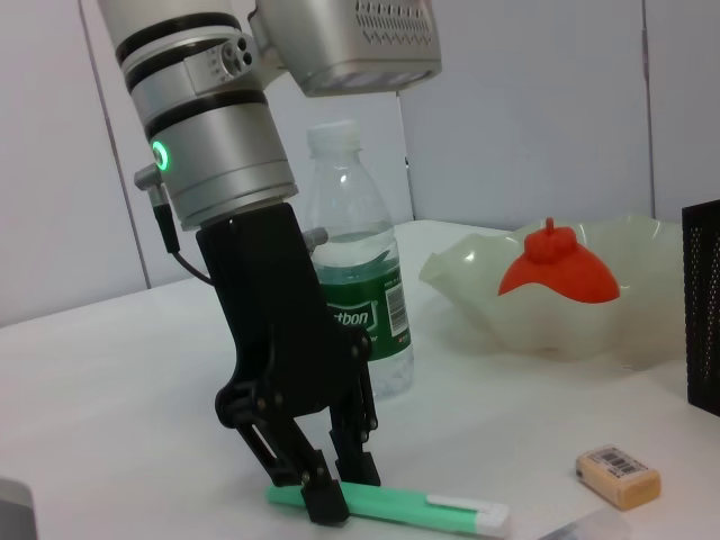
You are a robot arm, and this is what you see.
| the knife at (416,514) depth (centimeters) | 31 |
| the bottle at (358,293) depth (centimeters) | 42 |
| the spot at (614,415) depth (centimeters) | 38 |
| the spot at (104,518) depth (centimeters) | 36 |
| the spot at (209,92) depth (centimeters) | 28 |
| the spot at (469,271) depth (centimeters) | 57 |
